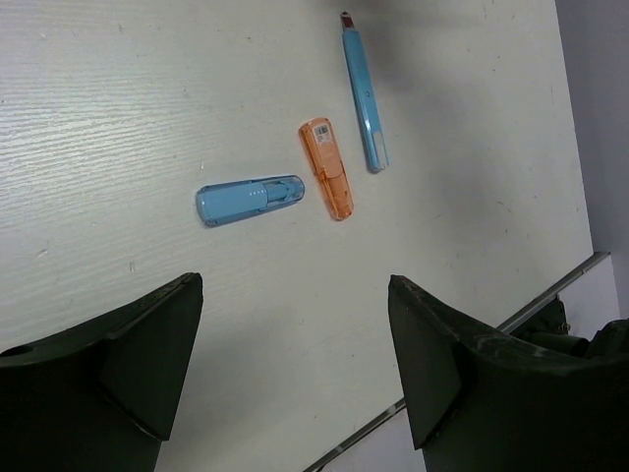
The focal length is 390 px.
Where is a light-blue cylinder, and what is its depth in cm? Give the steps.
Location: (251, 200)
Opposite edges: (246, 180), (255, 216)
Size in pixels = sqrt((255 - 246)^2 + (216 - 180)^2) = 37 px
Real size: about 2.7 cm
Distance from the camera = focal length * real size / size in pixels = 390 * 2.7 / 37 = 28.5 cm
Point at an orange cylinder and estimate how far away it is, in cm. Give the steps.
Location: (326, 167)
Opposite edges: (312, 120), (345, 218)
Size in pixels = sqrt((345 - 312)^2 + (218 - 120)^2) = 103 px
Real size: about 8.5 cm
Distance from the camera = focal length * real size / size in pixels = 390 * 8.5 / 103 = 32.2 cm
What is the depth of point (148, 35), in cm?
25.2
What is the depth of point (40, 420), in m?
0.061
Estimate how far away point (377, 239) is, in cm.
36.0
